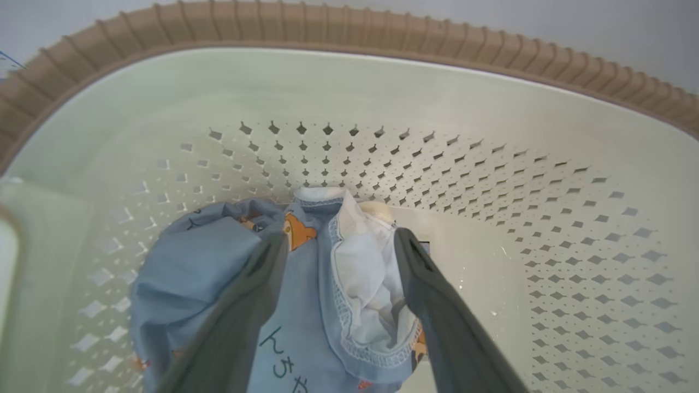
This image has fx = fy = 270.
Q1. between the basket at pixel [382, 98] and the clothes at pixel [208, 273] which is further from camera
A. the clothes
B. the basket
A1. A

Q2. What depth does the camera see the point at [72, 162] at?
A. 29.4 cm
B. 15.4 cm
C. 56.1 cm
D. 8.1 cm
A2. D

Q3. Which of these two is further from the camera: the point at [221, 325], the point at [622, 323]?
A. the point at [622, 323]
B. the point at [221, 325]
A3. A

